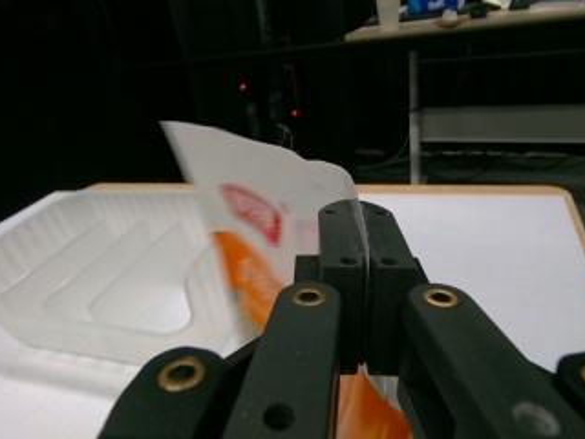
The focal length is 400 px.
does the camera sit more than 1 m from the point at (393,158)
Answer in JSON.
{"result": true}
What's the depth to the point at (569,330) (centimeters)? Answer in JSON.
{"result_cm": 27.4}
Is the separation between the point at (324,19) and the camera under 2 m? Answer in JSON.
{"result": true}
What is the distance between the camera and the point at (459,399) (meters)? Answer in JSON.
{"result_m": 0.051}
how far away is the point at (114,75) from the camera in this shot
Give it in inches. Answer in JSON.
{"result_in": 58.2}
